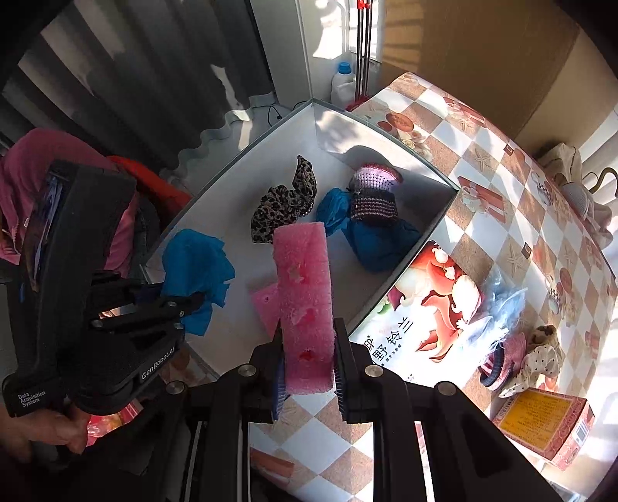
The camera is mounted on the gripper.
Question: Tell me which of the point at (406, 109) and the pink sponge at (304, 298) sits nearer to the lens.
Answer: The pink sponge at (304, 298)

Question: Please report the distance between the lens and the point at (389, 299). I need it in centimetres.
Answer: 21.5 cm

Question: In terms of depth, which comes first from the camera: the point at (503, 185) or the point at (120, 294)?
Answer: The point at (120, 294)

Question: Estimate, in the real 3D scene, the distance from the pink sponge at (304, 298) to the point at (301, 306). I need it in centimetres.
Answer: 0.4 cm

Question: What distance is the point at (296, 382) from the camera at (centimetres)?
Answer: 9.4 cm

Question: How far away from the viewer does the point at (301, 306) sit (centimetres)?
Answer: 9.4 cm

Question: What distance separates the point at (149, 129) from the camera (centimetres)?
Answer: 71.9 cm

